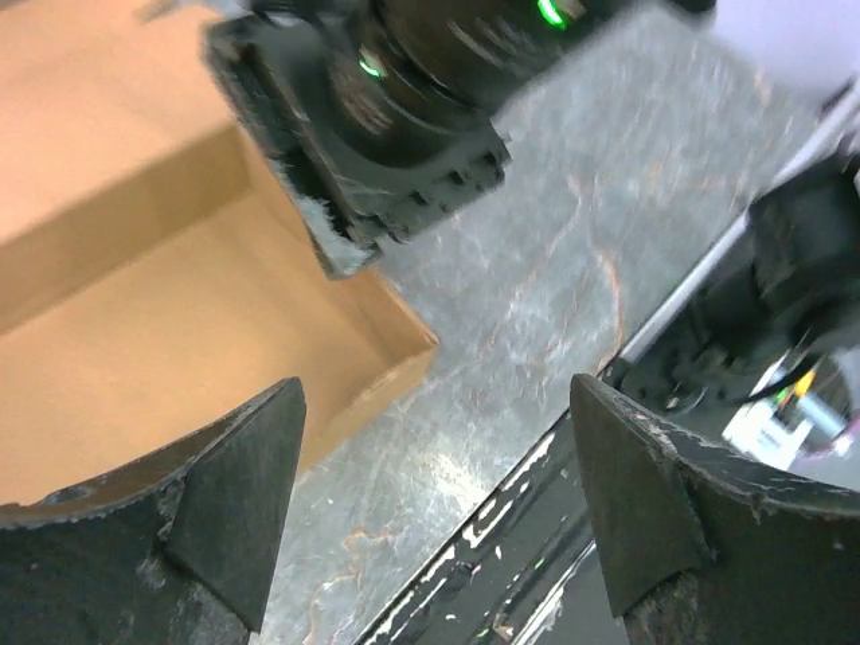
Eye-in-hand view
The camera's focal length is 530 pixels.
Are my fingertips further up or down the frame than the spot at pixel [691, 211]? Down.
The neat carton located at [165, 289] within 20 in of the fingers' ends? Yes.
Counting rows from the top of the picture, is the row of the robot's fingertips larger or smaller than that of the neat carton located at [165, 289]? Larger.
